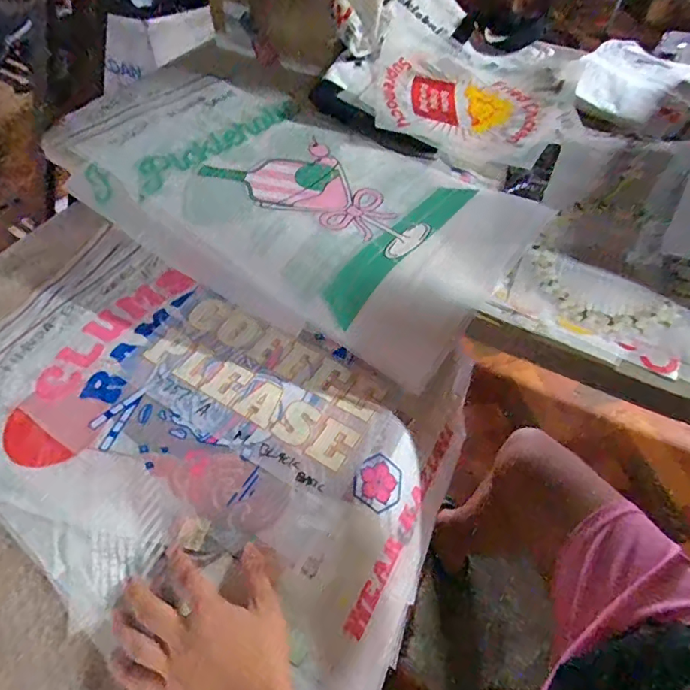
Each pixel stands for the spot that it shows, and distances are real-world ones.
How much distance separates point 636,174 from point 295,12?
23.05 inches

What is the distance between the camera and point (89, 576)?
492 mm

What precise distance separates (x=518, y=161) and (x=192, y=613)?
0.652 meters

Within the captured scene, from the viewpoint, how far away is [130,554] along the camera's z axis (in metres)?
0.502

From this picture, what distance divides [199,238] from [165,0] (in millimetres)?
1906

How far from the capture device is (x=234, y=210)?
637 mm

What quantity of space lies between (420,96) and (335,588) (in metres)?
0.694

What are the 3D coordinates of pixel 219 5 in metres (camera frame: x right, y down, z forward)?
(-0.216, -0.589, 0.860)

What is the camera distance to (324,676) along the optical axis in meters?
0.454

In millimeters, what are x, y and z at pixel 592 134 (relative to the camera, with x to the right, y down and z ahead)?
(381, -324, 738)

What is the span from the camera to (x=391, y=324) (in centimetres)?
57.0

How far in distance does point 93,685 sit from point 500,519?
0.791 metres

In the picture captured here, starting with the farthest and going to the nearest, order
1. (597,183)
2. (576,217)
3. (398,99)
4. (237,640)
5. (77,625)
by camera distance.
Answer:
(398,99)
(597,183)
(576,217)
(77,625)
(237,640)

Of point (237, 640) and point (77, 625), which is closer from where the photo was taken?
point (237, 640)

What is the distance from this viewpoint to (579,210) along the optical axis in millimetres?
610

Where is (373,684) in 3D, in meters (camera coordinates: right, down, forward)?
(0.029, 0.327, 0.512)

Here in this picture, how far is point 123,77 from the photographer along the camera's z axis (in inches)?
82.95

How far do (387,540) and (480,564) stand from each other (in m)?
0.633

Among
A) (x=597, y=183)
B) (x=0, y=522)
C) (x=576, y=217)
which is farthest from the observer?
(x=597, y=183)

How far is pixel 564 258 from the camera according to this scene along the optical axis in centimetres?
56.2

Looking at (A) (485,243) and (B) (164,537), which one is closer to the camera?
(B) (164,537)

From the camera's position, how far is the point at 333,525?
0.502 m

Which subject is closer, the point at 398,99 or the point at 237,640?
the point at 237,640
